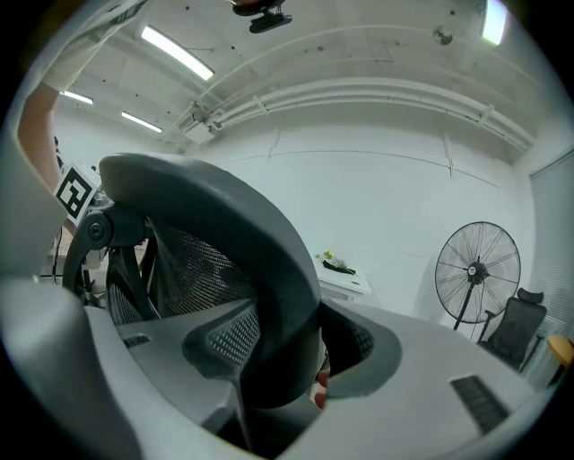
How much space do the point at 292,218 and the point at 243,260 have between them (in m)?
1.707

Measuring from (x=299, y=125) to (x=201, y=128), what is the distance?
241.2 cm

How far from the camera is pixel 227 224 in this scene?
88 millimetres

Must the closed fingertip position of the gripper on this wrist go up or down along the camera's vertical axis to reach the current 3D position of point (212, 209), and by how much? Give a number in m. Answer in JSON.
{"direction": "up", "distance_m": 0.067}

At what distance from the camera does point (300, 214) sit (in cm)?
174.9

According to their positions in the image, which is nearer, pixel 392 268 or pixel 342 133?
pixel 392 268

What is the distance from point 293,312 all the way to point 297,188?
6.034ft

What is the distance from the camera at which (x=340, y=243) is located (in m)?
1.486

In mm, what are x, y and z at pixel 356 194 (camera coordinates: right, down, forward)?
(799, -427, 1472)

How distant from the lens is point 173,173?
7.3cm

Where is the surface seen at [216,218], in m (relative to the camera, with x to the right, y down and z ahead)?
(-0.049, -0.008, 0.086)

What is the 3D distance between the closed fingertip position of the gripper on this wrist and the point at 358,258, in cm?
151.1

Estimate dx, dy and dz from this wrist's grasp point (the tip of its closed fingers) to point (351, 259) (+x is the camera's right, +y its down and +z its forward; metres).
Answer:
(0.702, 0.259, 1.307)

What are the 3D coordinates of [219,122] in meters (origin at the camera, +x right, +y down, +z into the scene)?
(-1.463, -2.296, 2.255)

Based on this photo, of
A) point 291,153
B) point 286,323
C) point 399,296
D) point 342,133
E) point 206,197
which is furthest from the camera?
point 291,153

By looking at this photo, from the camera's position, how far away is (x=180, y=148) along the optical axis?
3.959 meters

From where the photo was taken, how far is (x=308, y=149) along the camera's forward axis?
6.022 feet

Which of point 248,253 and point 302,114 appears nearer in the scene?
point 248,253

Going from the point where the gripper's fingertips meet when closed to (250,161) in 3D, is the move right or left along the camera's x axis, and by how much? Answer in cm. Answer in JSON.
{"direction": "left", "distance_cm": 69.2}

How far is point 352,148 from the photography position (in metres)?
1.546

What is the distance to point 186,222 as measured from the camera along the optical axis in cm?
8.6

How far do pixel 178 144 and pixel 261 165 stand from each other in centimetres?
436.6

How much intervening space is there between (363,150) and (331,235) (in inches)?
47.20

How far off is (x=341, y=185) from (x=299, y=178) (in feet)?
1.944

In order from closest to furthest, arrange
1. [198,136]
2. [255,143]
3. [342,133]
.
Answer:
[342,133] < [255,143] < [198,136]

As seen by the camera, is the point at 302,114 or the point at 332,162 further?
the point at 302,114

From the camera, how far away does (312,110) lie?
191.3 cm
